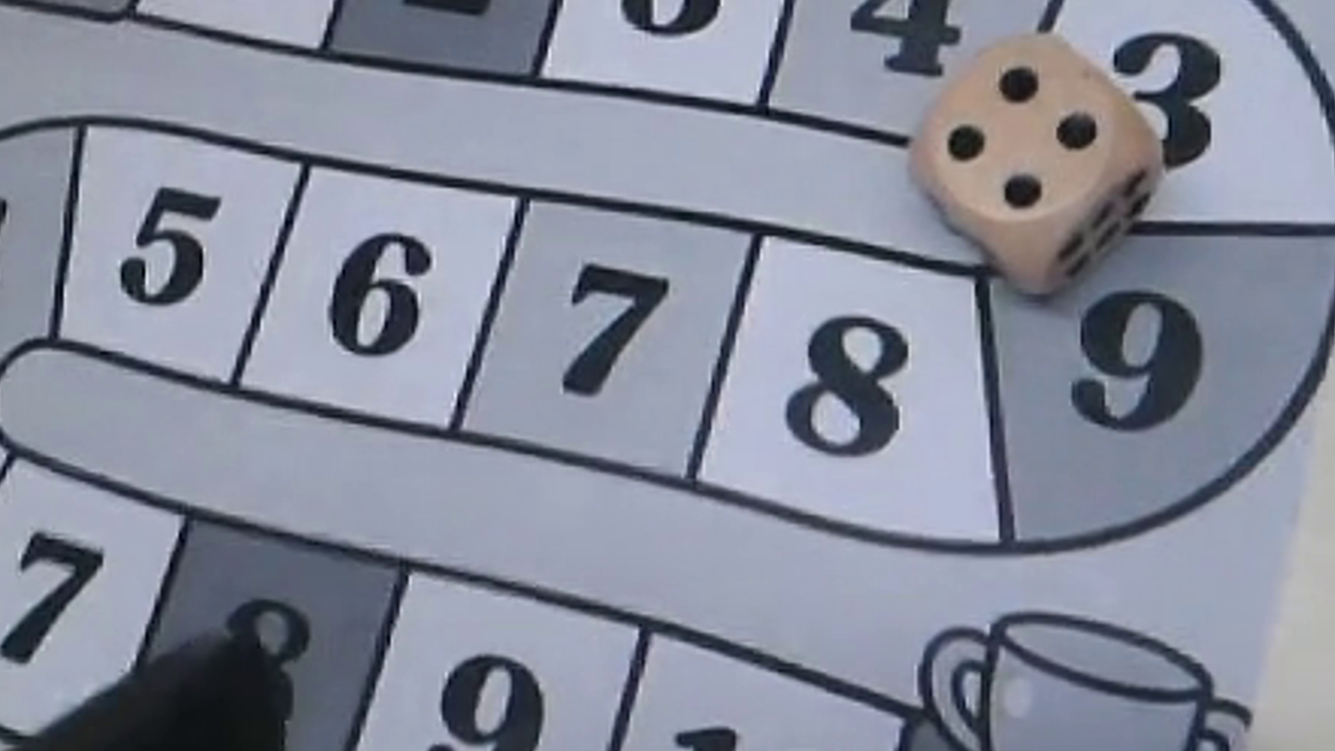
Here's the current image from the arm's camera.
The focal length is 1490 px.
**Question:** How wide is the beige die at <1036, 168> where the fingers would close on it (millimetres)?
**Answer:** Approximately 36 mm.

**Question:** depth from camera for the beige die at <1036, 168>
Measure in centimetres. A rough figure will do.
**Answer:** About 22 cm from the camera.

